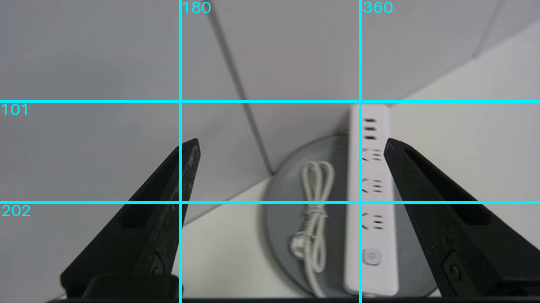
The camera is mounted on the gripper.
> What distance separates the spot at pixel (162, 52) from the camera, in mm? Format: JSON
{"estimate_mm": 205}
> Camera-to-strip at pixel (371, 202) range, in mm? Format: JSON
{"estimate_mm": 299}
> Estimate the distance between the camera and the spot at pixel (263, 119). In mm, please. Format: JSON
{"estimate_mm": 311}
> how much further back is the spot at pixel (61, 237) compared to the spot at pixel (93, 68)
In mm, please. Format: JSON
{"estimate_mm": 100}
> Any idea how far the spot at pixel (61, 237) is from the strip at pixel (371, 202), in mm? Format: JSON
{"estimate_mm": 337}
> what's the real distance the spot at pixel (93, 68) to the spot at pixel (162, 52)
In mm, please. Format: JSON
{"estimate_mm": 48}
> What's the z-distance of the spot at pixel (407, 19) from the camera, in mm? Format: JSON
{"estimate_mm": 319}
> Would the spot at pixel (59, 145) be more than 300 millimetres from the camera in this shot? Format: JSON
{"estimate": false}
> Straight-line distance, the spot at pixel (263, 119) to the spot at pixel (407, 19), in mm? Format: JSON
{"estimate_mm": 208}
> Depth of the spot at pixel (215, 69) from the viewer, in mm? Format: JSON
{"estimate_mm": 237}
